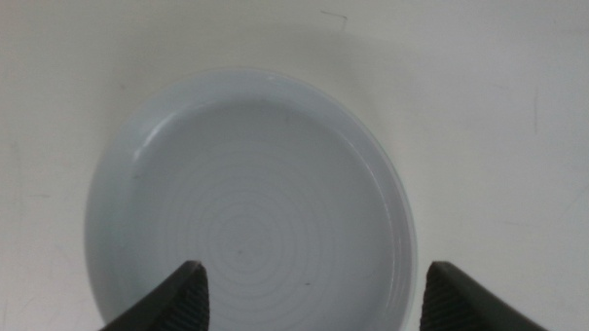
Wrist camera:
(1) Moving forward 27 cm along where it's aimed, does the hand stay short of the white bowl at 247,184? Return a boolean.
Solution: false
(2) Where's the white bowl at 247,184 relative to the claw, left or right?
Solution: left
